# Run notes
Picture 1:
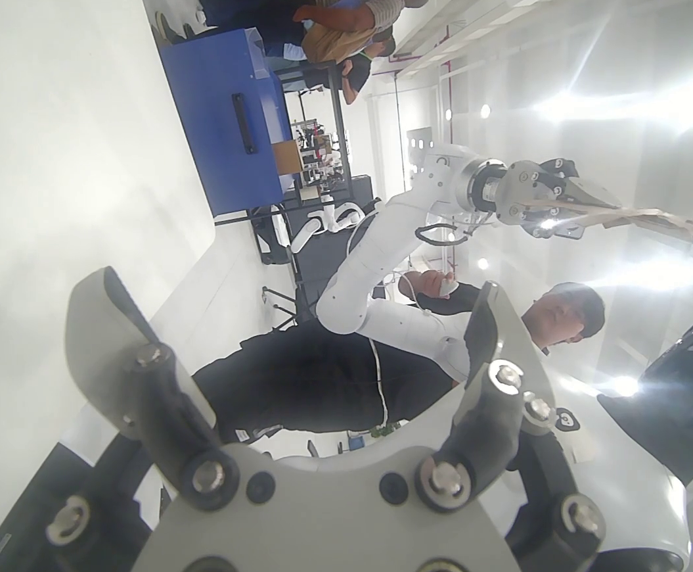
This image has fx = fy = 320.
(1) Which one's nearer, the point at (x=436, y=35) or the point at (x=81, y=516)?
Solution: The nearer one is the point at (x=81, y=516).
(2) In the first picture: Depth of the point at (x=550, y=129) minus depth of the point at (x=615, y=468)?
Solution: By about 435 centimetres.
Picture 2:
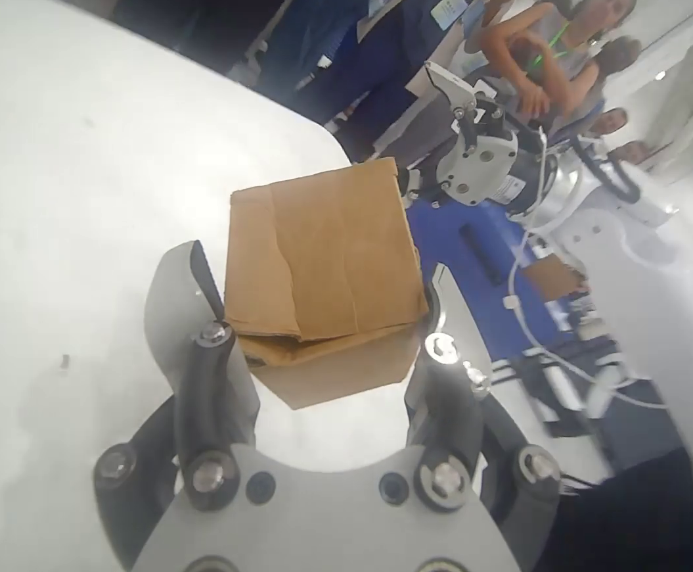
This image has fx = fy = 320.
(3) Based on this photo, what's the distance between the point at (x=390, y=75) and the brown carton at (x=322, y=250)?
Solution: They're about 145 centimetres apart.
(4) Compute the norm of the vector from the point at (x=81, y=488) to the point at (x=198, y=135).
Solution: approx 34 centimetres
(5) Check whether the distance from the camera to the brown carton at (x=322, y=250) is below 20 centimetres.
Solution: Yes.
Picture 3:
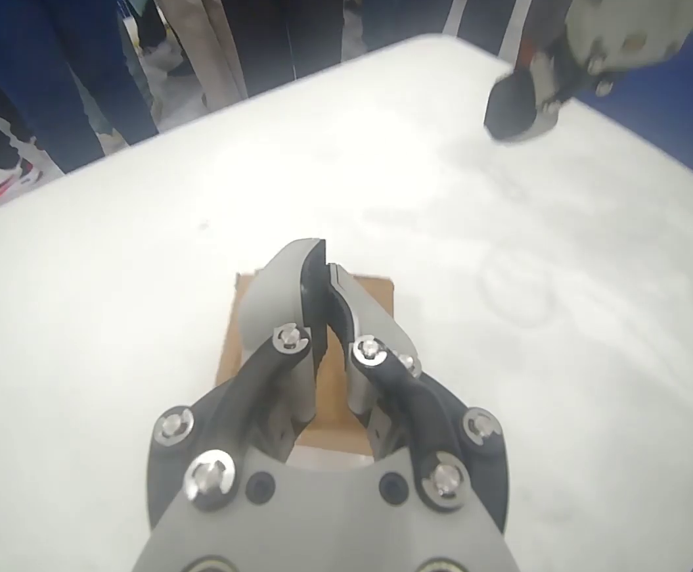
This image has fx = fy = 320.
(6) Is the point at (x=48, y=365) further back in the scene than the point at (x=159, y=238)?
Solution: No.
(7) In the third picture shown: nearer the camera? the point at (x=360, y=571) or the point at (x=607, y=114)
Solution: The point at (x=360, y=571), it seems.
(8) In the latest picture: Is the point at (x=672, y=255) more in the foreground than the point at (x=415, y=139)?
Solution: Yes.
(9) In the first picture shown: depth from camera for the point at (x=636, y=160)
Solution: Roughly 378 centimetres from the viewpoint.
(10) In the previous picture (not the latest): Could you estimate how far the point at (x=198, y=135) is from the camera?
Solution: It's 34 centimetres away.
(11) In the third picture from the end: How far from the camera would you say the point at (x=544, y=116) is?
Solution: It's roughly 475 centimetres from the lens.
